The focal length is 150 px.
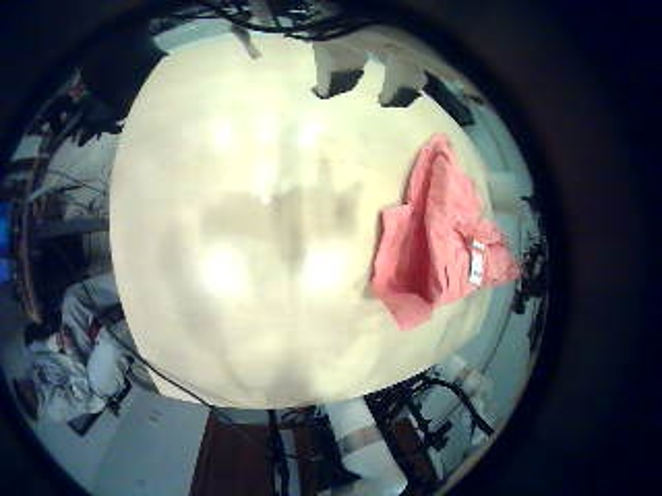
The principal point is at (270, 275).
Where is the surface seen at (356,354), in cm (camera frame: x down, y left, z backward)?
(13.2, -14.3, -21.8)

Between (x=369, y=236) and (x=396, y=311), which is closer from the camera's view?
(x=396, y=311)

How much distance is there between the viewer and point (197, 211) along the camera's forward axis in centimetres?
15.7

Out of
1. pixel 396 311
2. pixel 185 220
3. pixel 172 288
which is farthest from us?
pixel 172 288

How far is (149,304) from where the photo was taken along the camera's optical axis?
0.611ft

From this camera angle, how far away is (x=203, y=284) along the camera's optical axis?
18.0cm

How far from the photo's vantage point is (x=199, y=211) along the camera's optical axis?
0.516ft

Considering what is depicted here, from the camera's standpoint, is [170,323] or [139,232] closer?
[139,232]

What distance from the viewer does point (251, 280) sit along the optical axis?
17.9 centimetres

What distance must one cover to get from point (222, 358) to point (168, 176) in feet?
0.849

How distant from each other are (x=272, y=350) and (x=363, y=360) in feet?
0.543

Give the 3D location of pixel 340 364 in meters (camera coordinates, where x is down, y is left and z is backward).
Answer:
(0.150, -0.117, -0.222)

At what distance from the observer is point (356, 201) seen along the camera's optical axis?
0.157m

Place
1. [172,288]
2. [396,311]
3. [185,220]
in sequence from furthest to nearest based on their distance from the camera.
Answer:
[172,288] → [185,220] → [396,311]

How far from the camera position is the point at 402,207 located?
0.147m

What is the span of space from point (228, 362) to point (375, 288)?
23.6cm

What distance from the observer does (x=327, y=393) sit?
0.244 metres

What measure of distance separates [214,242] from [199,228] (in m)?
0.024

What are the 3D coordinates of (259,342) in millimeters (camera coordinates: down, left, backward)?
(93, 15, -203)

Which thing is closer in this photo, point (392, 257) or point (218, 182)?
point (218, 182)

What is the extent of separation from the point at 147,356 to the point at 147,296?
13.2cm

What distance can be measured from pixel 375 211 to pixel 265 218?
5.36 inches

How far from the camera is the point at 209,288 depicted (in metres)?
0.181
